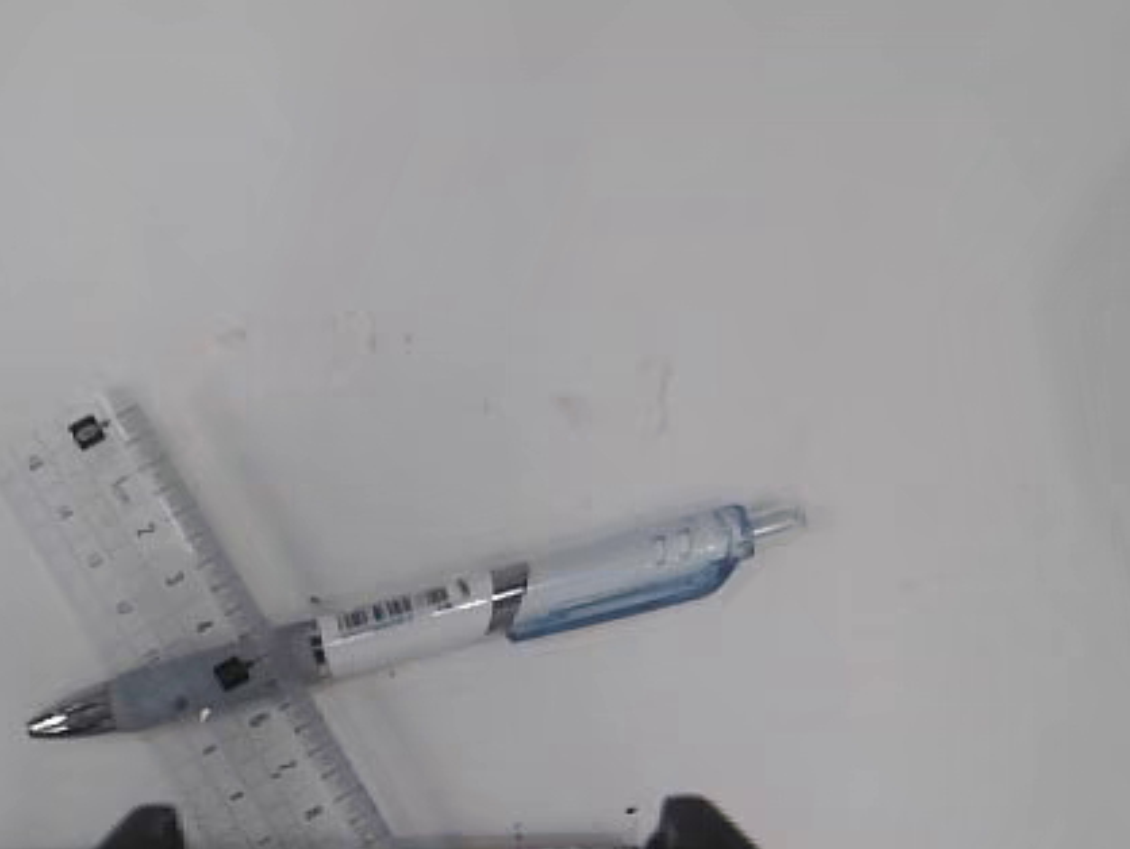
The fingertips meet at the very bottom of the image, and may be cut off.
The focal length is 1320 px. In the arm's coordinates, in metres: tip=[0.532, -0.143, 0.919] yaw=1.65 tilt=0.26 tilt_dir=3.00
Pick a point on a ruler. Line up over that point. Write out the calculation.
Ruler: at (98, 493)
Where the gripper would land: (358, 574)
Gap right in the picture ≈ -0.047 m
Gap up in the picture ≈ 0.018 m
Picture right, in the arm's axes = (cos(yaw), sin(yaw)) = (cos(1.65), sin(1.65)) = (-0.079, 0.997)
Picture up, in the arm's axes = (-sin(yaw), cos(yaw)) = (-0.997, -0.079)
Move = gap right × picture right + gap up × picture up = -0.047 × (-0.079, 0.997) + 0.018 × (-0.997, -0.079) = (-0.014, -0.048) m
Target = tip + move = (0.532, -0.143) + (-0.014, -0.048) = (0.518, -0.191) m
Distance to move = √((-0.014)² + (-0.048)²) = 0.050 m
Already lined up (within 0.02 m)? 0.050 ≥ 0.02, so no
